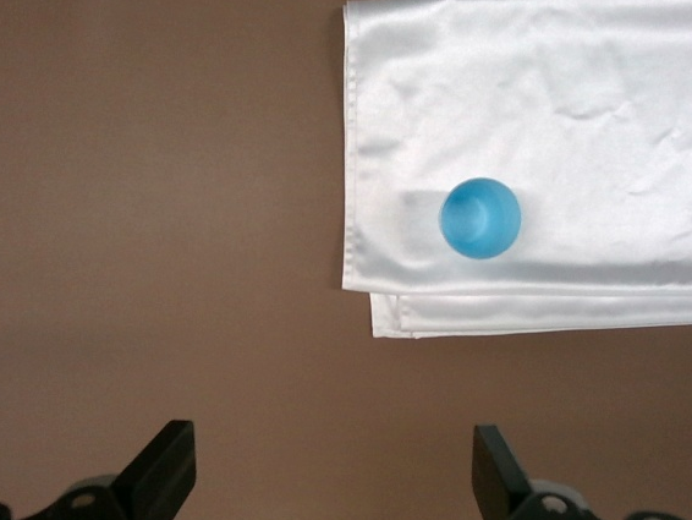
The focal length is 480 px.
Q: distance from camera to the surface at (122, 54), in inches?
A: The surface at (122, 54) is at a depth of 20.6 inches.
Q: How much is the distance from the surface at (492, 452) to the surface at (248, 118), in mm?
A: The 3D distance between the surface at (492, 452) and the surface at (248, 118) comes to 467 millimeters.
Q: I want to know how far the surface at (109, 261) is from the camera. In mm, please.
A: The surface at (109, 261) appears at a camera distance of 540 millimeters.
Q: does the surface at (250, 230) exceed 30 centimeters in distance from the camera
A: Yes
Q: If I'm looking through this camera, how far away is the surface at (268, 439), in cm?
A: The camera is separated from the surface at (268, 439) by 54.7 centimeters.
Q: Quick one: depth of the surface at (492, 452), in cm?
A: The surface at (492, 452) lies at roughly 12.7 centimeters from the camera.
